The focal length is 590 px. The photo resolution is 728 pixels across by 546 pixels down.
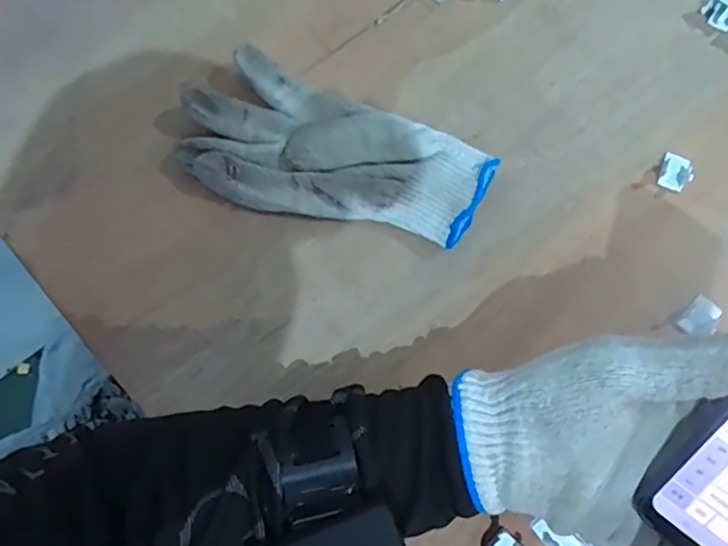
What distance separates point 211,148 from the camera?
1.360 ft

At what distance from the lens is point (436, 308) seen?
14.90 inches

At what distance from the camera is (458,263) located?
39.1 centimetres

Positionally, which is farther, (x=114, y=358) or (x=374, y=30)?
(x=374, y=30)

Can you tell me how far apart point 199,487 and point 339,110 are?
0.909 feet

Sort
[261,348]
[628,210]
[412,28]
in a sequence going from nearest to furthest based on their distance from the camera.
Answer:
[261,348] → [628,210] → [412,28]

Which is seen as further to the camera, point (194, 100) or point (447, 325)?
point (194, 100)

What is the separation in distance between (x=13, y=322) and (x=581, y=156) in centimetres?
75.6

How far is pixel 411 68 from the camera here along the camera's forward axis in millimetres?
457

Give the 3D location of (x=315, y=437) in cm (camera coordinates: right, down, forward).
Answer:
(-2.3, 7.9, 28.3)

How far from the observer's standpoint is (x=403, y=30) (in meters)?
0.47

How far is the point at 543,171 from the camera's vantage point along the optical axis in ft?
1.40

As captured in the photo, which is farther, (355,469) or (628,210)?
(628,210)

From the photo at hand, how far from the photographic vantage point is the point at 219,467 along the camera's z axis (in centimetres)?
27.7

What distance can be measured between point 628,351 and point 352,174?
225 millimetres

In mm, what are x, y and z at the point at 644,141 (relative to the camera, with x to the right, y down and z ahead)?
(206, -97, 431)

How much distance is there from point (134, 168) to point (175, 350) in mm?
136

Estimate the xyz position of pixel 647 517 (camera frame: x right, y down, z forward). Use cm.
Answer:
(13.2, 11.4, 26.7)

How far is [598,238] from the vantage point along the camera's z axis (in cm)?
40.1

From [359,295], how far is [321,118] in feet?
0.45

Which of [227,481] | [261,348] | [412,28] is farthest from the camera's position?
[412,28]

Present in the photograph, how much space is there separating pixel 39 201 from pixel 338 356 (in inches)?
9.02

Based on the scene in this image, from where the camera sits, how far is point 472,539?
32.8 centimetres
